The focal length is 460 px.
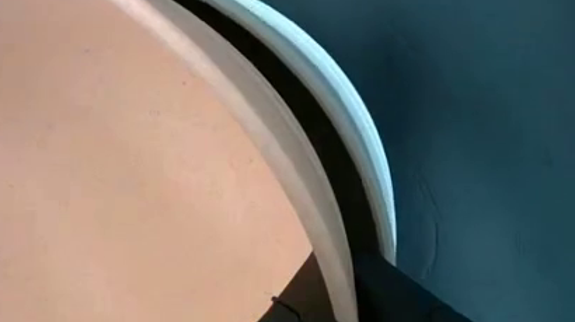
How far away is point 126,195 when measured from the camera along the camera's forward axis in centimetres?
12.7

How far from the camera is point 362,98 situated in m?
0.212

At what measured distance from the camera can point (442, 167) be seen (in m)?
0.213

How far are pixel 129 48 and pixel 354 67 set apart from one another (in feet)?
0.409

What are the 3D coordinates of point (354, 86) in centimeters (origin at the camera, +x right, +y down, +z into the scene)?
(3.1, -3.5, 21.1)

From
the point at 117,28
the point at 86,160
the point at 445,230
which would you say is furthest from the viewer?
the point at 445,230

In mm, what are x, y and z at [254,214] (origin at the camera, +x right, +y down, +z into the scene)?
(-8, 14, 113)

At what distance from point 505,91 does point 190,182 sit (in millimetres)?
151

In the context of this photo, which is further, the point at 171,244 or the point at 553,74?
the point at 553,74

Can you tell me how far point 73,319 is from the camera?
0.449 ft

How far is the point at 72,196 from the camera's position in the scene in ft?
0.432

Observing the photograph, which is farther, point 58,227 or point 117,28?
point 58,227

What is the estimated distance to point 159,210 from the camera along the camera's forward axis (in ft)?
0.412

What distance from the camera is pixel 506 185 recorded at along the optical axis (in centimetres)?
20.9

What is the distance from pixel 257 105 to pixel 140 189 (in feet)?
0.209

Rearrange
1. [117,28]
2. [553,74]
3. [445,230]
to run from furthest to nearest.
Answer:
[445,230] → [553,74] → [117,28]

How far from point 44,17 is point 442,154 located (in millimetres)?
169

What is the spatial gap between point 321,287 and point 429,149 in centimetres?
15.0

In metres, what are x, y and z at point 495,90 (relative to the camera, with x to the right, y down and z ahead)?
(0.093, -0.031, 0.200)

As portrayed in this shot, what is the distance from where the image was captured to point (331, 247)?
0.259 feet

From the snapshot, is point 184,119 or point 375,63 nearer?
point 184,119

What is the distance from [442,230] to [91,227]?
0.526 ft

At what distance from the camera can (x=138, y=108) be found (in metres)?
0.114
